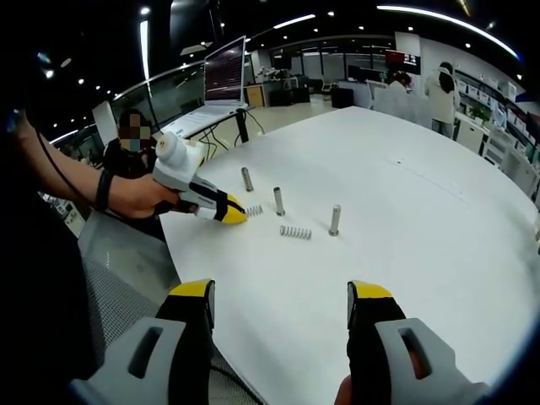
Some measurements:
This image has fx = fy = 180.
Query: How far does the camera sit from the loose spring seen at (296, 233)?
[A] 94 millimetres [B] 167 millimetres [C] 296 millimetres
Result: C
Query: So how far away from us is the spot at pixel (288, 303) in this picture?
[A] 72 millimetres [B] 211 millimetres [C] 123 millimetres [D] 362 millimetres
Result: B
Query: Out of the spot at pixel (311, 65) and the spot at pixel (174, 196), which is closer in?
[A] the spot at pixel (311, 65) [B] the spot at pixel (174, 196)
Result: B
Query: How big is the depth gap between the spot at pixel (330, 79) and the spot at pixel (345, 167)?
[A] 3937 millimetres [B] 624 millimetres [C] 2131 millimetres [D] 1153 millimetres
Result: A
Query: From the camera, how far is the spot at pixel (224, 105)?
[A] 555 millimetres [B] 314 millimetres
Result: A
Query: In this picture, how far from the camera is the spot at pixel (326, 97)?
[A] 10514 millimetres [B] 4454 millimetres [C] 6843 millimetres
Result: B
Query: Calculate the distance from the spot at pixel (288, 303) to the loose spring seen at (296, 233).
[A] 253 millimetres [B] 531 millimetres [C] 120 millimetres
Result: C
